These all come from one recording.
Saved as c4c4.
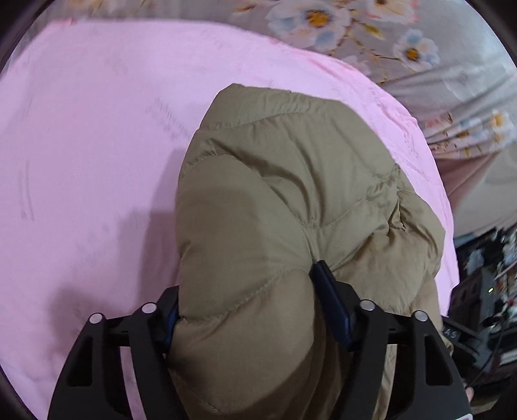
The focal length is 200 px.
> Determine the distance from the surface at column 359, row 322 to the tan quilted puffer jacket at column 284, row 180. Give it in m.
0.094m
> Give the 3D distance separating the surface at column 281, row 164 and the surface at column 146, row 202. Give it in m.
0.153m
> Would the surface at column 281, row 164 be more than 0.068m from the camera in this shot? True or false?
true
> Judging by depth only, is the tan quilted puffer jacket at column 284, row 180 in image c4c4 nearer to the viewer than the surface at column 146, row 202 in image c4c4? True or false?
true
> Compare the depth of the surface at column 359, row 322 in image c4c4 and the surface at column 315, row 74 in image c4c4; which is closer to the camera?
the surface at column 359, row 322 in image c4c4
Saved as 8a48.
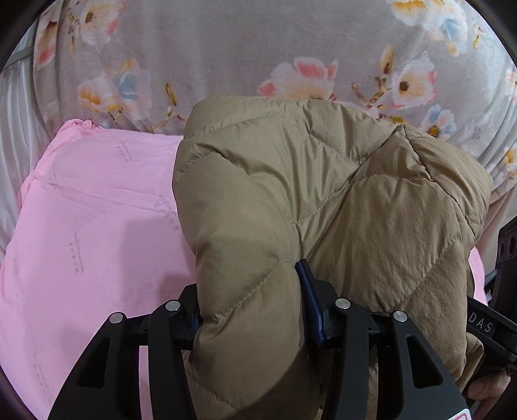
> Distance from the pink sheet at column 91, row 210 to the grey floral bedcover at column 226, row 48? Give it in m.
0.437m
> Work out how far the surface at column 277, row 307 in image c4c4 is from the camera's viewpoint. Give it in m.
0.076m
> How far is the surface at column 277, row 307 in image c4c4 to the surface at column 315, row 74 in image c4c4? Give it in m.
0.548m
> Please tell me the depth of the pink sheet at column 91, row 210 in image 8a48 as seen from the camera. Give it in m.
0.308m
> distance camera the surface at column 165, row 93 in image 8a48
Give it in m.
0.383m
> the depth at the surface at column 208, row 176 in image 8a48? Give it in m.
0.115m
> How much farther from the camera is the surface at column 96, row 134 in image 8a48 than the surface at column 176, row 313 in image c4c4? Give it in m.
0.322m
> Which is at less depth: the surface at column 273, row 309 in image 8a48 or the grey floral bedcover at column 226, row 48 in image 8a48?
the surface at column 273, row 309 in image 8a48
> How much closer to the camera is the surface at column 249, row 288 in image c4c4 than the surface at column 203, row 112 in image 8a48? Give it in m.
0.063m
